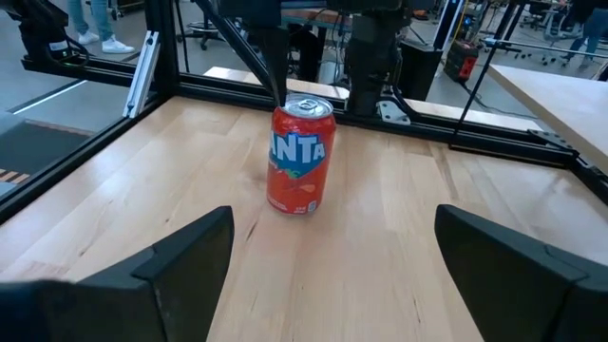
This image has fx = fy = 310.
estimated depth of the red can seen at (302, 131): 28 cm.
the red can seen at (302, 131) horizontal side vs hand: Left.
